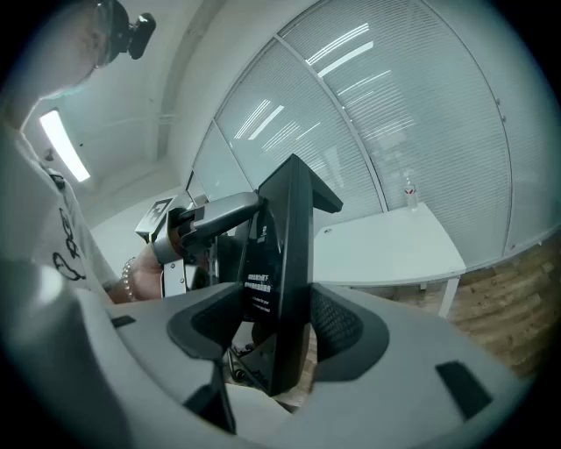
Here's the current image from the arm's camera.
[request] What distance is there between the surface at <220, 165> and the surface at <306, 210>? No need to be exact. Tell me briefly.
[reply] approx 175 cm
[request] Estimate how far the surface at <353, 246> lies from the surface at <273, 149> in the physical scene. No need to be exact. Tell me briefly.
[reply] approx 98 cm
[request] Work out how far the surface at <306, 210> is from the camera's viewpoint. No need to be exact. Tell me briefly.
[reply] 12 cm from the camera.
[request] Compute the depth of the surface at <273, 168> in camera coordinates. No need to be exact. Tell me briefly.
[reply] Roughly 117 cm.
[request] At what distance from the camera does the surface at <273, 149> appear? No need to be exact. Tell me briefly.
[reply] 107 cm.
